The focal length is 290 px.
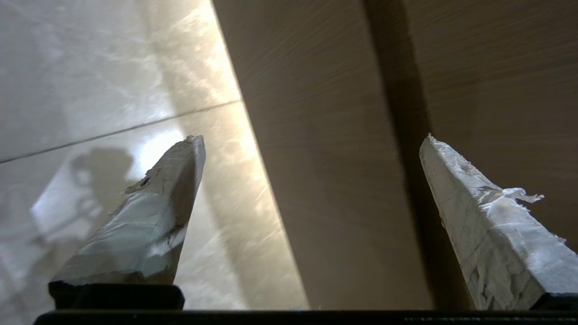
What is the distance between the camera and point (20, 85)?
44.5cm

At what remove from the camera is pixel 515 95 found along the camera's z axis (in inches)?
5.14

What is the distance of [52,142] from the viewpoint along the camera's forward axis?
0.460 metres

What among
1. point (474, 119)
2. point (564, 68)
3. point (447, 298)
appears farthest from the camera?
point (447, 298)

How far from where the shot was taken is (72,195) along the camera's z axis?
469 millimetres

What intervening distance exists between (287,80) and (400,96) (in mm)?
133

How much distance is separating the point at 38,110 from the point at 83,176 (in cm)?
12.0

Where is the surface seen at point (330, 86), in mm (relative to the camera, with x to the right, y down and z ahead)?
(33, -63, 236)

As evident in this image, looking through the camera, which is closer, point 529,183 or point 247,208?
point 529,183

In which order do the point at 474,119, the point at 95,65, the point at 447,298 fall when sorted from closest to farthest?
the point at 474,119, the point at 447,298, the point at 95,65

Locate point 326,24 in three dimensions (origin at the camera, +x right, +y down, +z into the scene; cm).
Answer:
(2.7, -10.5, 21.5)

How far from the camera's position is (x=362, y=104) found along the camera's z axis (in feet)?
0.698

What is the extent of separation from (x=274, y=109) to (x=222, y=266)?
1.221 ft

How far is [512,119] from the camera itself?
0.135m

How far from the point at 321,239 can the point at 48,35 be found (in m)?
0.530

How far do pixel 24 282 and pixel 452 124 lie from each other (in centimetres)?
59.8

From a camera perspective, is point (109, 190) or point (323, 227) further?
point (109, 190)

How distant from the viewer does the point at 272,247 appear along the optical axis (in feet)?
2.031

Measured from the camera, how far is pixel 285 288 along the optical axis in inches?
24.92

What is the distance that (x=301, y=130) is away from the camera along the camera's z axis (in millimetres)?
299

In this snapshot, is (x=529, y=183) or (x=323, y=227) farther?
(x=323, y=227)

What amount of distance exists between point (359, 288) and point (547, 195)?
0.709 feet

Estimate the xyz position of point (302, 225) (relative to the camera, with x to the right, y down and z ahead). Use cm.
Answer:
(1.6, 7.9, 38.0)
